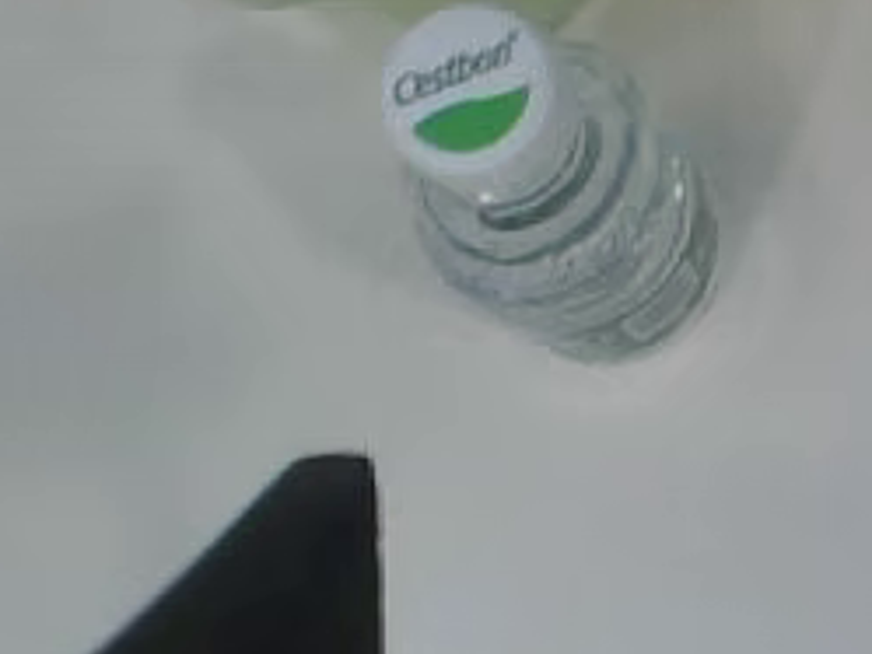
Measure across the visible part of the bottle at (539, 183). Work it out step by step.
Actual size: about 5.6 cm
Edges: (431, 260), (643, 111)
Size in pixels = sqrt((643 - 431)^2 + (260 - 111)^2) = 259 px
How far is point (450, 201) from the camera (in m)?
0.318
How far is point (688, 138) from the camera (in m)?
0.471
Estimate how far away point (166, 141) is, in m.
0.493
